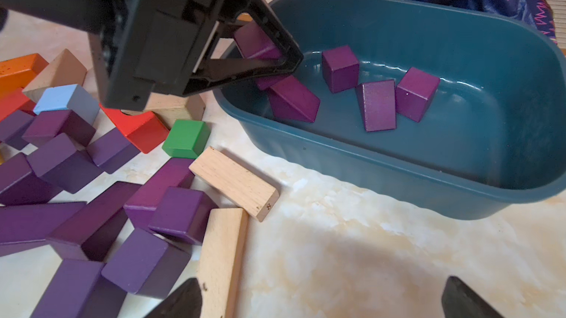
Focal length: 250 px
[request] If the end effector travels 6 inches straight along where it's pointed, does it stop short of the loose purple bricks?
[reply] No.
[request] Relative to my fingertips, how far to the side is the loose purple bricks?
[reply] 8.0 inches left.
